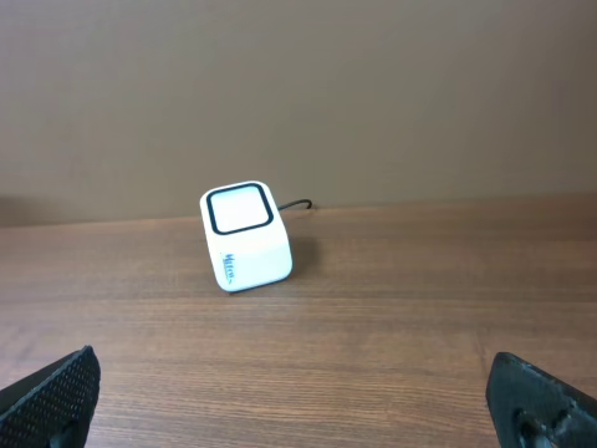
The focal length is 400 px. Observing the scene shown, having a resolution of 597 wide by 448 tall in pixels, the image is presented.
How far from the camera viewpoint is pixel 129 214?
0.711 m

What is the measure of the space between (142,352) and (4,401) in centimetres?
35.2

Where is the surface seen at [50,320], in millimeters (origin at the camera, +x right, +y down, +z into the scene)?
(-289, 112, 462)

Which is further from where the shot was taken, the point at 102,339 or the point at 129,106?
the point at 129,106

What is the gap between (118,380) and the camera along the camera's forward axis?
14.18 inches

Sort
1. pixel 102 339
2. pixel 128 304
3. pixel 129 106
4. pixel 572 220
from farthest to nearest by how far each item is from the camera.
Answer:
pixel 129 106 > pixel 572 220 > pixel 128 304 > pixel 102 339

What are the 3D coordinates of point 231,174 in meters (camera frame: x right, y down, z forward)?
(-0.107, -0.079, 0.644)

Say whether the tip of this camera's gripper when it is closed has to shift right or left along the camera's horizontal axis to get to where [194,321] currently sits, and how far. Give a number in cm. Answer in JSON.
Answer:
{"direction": "left", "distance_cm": 10.8}

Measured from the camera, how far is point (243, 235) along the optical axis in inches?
17.82

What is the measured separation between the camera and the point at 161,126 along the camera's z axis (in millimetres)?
623

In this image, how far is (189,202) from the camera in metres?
0.680

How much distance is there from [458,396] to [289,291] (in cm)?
20.5

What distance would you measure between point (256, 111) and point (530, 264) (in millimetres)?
405

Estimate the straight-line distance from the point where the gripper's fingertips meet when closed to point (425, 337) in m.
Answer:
0.296

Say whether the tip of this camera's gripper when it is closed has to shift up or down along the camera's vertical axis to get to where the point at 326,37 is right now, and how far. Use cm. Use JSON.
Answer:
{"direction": "up", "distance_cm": 28.0}

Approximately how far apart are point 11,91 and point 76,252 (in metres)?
0.280

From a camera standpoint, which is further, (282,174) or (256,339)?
(282,174)

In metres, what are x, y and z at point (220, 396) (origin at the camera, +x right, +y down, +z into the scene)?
(-0.064, 0.141, 0.330)

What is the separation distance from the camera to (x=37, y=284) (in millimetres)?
543

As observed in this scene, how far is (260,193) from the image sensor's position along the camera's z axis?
0.505 m

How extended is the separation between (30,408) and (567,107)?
634mm

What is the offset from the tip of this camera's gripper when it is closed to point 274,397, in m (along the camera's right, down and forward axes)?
(-0.018, 0.104, 0.227)

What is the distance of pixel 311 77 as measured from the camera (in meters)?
0.557

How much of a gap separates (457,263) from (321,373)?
0.710 ft

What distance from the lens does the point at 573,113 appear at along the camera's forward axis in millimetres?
529

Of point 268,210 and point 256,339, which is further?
point 268,210

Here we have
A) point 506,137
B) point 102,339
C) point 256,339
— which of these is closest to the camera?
point 256,339
